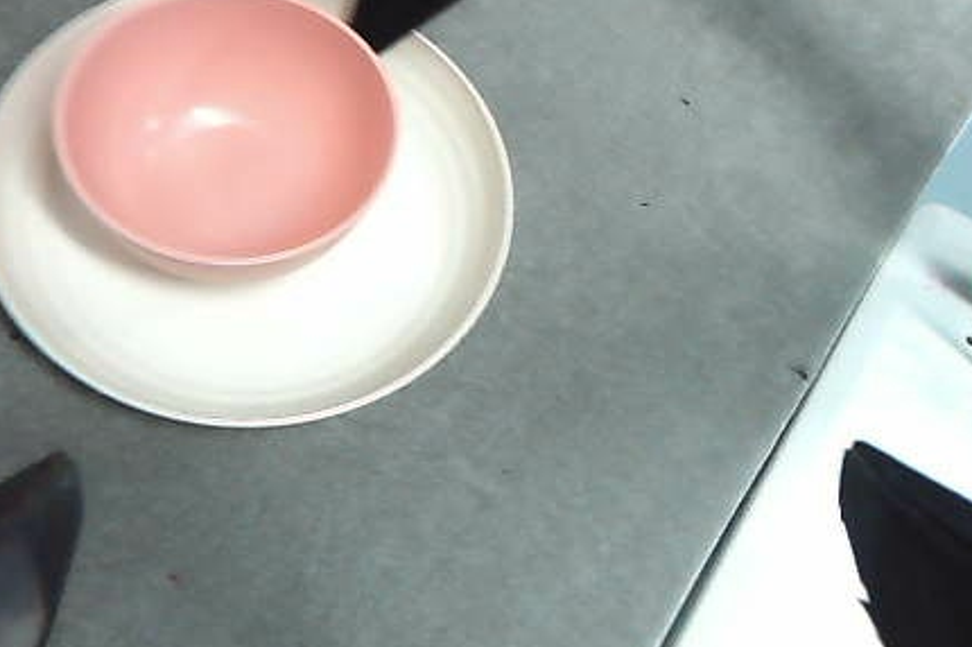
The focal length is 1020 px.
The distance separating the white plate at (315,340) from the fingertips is 29.1 centimetres.
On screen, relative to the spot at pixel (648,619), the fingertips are higher.
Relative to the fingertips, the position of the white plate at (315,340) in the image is higher.
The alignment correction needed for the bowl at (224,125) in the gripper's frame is 10.6 centimetres left and 4.4 centimetres down.
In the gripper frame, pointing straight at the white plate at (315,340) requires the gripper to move down.
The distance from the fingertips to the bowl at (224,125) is 35.3 centimetres.
